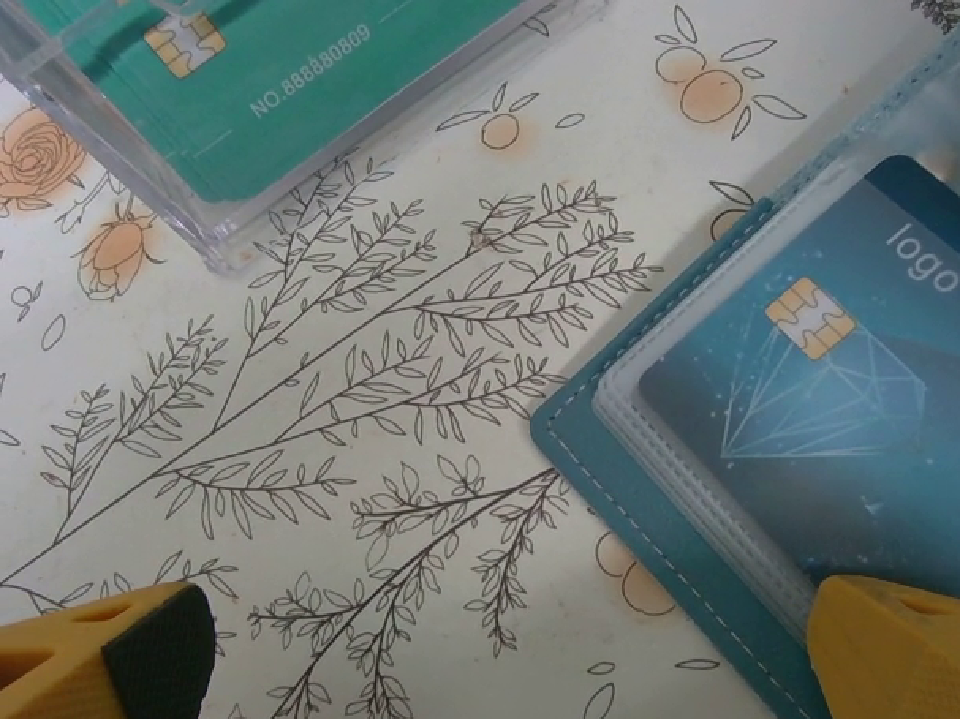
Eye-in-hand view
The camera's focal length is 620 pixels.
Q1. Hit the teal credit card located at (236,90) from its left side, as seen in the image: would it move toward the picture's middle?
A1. yes

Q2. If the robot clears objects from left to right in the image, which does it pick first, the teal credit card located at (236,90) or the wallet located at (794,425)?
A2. the teal credit card

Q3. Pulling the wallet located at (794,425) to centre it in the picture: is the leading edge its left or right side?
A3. left

